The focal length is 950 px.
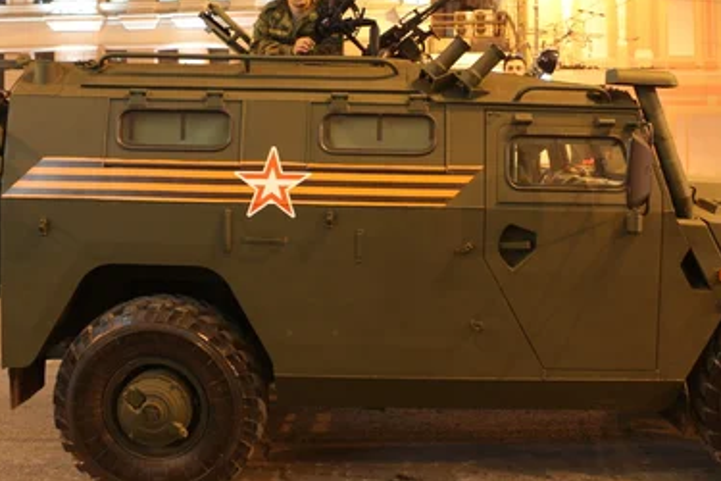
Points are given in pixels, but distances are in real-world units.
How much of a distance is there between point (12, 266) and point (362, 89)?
2045mm

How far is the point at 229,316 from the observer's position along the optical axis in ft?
17.3

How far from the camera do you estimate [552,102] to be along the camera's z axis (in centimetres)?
503

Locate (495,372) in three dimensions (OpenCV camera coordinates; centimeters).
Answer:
(71, 69, 501)

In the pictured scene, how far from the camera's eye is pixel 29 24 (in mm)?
37340

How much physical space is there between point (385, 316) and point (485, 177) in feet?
2.93

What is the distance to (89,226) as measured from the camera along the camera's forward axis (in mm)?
5010

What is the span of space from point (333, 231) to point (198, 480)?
1.46 m

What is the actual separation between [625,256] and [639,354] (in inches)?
20.6

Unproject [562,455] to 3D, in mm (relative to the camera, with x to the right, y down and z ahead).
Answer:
(1226, 1297, 5816)

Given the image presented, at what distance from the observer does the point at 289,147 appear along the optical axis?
4.99 m

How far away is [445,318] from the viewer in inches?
196

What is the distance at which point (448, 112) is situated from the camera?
5009 mm

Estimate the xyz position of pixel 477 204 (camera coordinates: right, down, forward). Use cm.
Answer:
(61, -19, 492)

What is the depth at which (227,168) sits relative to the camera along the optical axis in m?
5.00

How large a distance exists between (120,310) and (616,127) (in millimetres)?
2800

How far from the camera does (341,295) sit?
16.3ft

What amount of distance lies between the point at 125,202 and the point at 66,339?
3.07 feet
